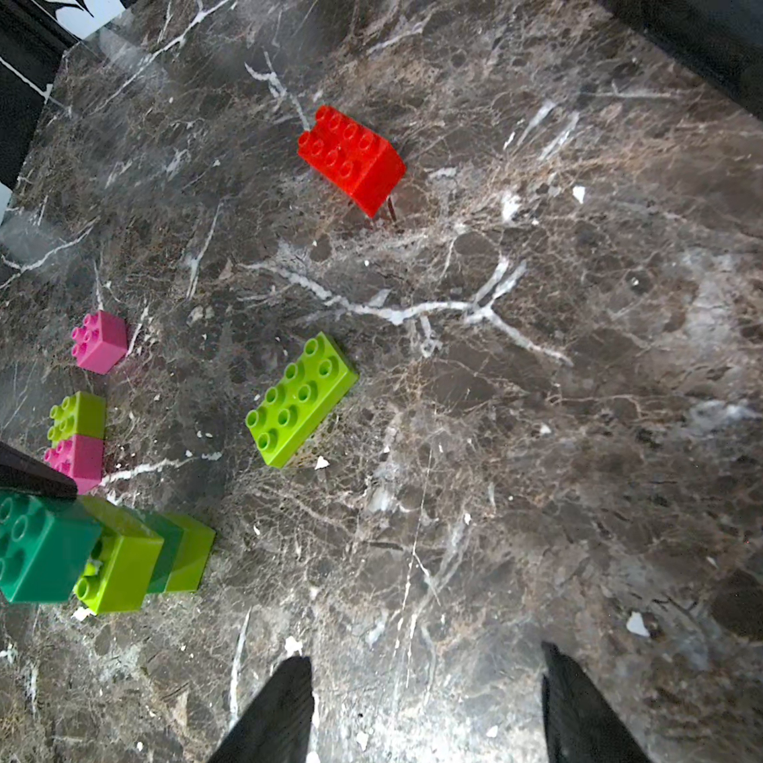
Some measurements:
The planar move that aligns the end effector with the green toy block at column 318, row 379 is 5.5 centimetres to the left and 0.0 centimetres up.
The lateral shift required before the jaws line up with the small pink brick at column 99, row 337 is 24.4 centimetres to the left.
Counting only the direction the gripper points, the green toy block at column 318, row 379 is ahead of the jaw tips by 15.0 centimetres.
